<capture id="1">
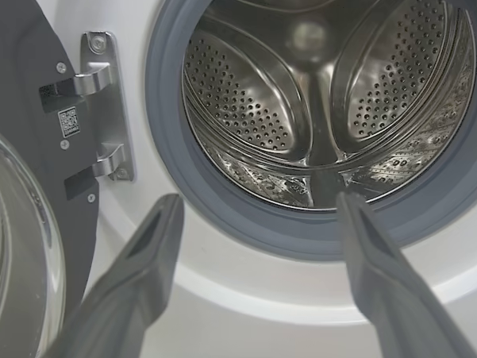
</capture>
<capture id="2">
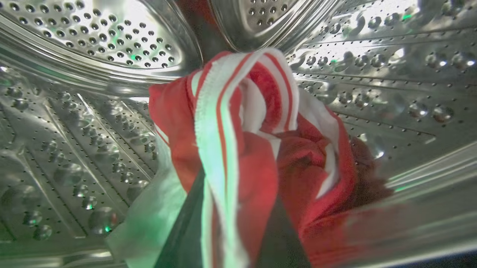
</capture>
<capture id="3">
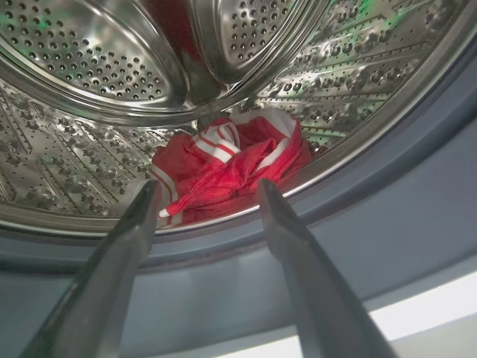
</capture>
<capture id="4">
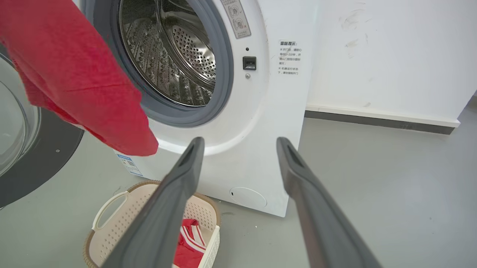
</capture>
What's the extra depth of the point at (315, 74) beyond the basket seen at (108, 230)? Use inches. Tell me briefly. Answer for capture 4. Looks like 15.0 inches.
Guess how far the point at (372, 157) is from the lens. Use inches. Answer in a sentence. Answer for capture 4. The point at (372, 157) sits about 29.1 inches away.
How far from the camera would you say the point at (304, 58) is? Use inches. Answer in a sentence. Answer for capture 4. Its depth is about 10.1 inches.
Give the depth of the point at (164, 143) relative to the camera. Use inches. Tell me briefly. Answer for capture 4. Approximately 20.8 inches.
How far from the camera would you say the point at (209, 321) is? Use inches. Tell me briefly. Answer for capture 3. Approximately 6.2 inches.
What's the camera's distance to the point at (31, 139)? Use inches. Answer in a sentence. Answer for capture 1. Its depth is about 11.3 inches.
